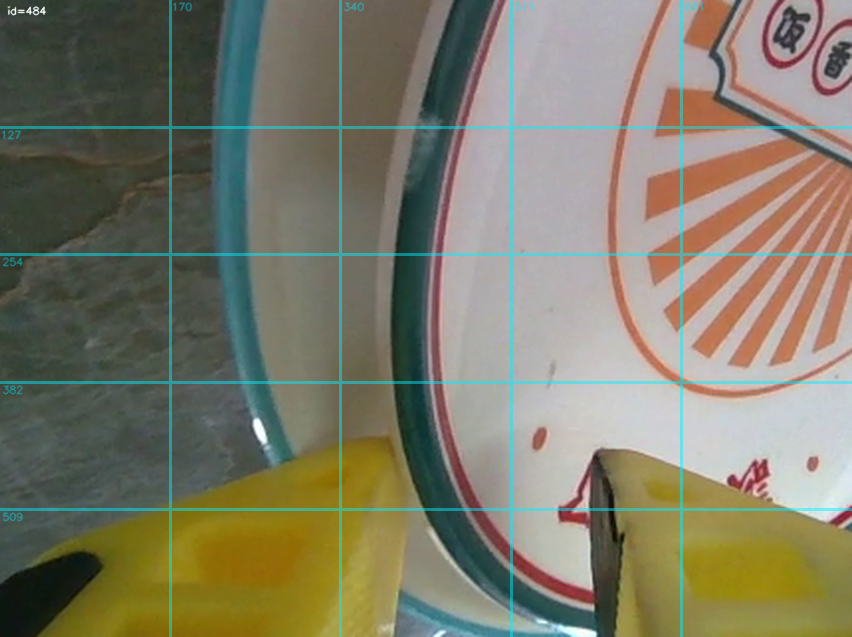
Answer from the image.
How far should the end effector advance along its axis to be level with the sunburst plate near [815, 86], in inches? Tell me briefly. The sunburst plate near [815, 86]: 1.5 inches.
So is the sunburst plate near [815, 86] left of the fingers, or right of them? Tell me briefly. Looks like right.
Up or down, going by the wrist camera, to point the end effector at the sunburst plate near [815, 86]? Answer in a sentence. Move up in the image.
